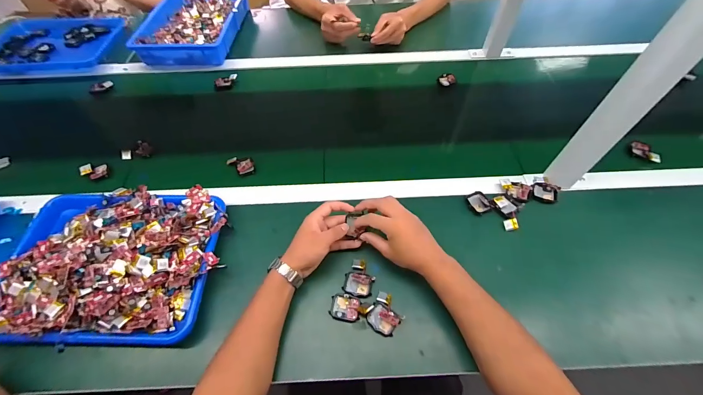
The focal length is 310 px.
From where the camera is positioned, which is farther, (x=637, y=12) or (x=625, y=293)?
(x=637, y=12)

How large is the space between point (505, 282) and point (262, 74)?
0.731 metres

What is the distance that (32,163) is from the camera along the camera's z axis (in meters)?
0.668

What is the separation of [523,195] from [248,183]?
533mm

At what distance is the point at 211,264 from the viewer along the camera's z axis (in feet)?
1.575

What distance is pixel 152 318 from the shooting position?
449mm

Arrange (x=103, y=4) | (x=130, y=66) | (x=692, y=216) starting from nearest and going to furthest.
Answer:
(x=692, y=216), (x=130, y=66), (x=103, y=4)

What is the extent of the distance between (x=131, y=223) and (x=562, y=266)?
0.708 m

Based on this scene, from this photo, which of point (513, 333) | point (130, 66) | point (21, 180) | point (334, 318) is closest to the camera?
point (513, 333)

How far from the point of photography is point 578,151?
52.9 cm

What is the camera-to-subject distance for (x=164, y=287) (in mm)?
469

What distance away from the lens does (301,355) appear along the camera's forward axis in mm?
450

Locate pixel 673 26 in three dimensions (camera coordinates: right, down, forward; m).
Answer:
(0.381, -0.203, 0.363)

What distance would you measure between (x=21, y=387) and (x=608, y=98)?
0.922 m

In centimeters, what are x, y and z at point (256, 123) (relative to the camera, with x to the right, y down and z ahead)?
(-24.0, -18.8, 78.1)

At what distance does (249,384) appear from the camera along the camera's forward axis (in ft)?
1.316

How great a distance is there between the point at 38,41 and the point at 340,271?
1.053 metres

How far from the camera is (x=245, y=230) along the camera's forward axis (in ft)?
1.825

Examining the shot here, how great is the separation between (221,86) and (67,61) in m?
0.428

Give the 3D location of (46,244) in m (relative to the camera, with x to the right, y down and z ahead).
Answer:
(-0.479, 0.073, 0.482)

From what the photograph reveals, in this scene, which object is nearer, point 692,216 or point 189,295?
point 189,295

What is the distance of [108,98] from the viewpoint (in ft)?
2.524

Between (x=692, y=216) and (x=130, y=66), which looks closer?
(x=692, y=216)
